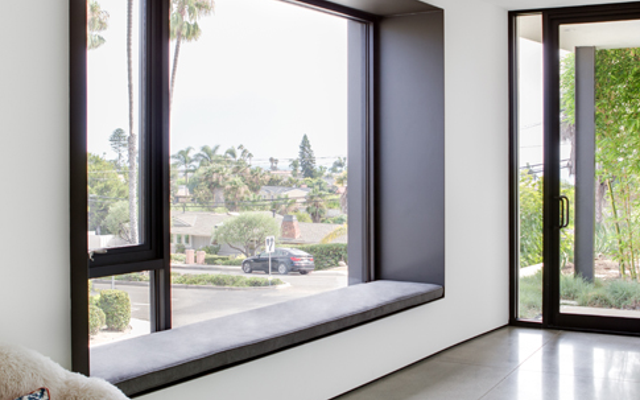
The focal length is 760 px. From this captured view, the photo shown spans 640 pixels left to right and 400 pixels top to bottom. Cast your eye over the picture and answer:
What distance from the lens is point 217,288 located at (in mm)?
3944

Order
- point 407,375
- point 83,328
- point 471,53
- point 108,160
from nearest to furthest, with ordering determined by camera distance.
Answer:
point 83,328 < point 108,160 < point 407,375 < point 471,53

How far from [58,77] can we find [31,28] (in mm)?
189

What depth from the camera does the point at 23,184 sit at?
2.62 metres

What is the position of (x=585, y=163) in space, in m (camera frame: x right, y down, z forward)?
(2.06, -0.29, 5.75)

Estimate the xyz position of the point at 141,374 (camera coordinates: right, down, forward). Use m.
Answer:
(-0.64, 0.63, 2.82)

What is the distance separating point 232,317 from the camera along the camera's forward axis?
12.6 feet

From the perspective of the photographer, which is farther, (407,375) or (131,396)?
(407,375)

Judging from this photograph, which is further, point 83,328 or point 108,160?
point 108,160

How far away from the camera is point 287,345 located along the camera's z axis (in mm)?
3516

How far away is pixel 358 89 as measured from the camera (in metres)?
5.05

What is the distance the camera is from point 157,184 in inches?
138

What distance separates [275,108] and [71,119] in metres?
1.73

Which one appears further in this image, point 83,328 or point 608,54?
point 608,54

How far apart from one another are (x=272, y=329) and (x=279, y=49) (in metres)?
1.64

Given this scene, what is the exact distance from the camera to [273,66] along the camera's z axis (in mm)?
4276

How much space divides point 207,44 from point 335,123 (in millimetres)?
1272

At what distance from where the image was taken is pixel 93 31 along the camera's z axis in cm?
325

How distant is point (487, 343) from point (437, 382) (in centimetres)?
108

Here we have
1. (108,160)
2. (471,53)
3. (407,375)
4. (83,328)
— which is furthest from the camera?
(471,53)

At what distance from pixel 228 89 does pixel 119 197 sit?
906 millimetres

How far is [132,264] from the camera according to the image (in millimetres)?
3400

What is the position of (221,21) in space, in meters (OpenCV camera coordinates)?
(-0.51, -0.92, 3.87)
